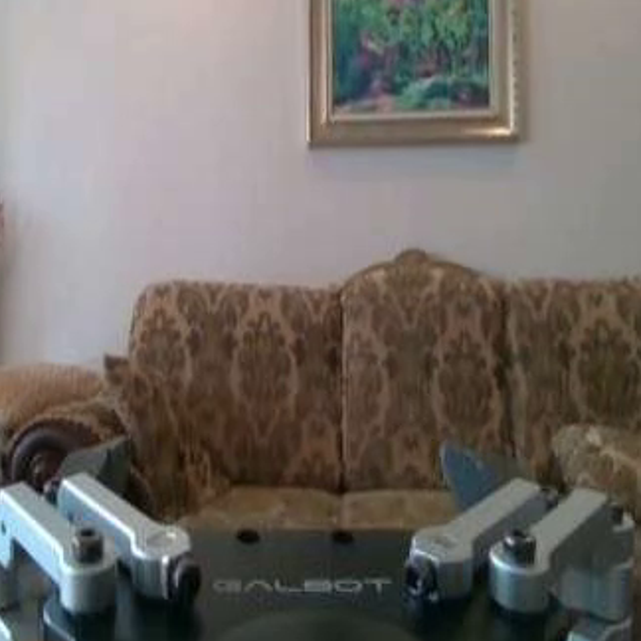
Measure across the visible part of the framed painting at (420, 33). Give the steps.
Physical span ~ 77.3 cm
Opposite edges: (311, 33), (517, 33)
Span in pixels = 517 - 311 = 206 px
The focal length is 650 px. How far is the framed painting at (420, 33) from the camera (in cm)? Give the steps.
Depth = focal length * physical span / span in pixels = 650 * 77.3 / 206 = 243.9 cm
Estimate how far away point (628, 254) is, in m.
2.304
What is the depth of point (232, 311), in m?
2.230
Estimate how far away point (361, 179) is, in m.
2.480
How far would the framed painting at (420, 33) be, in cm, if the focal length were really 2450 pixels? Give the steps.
Depth = focal length * physical span / span in pixels = 2450 * 77.3 / 206 = 919.3 cm
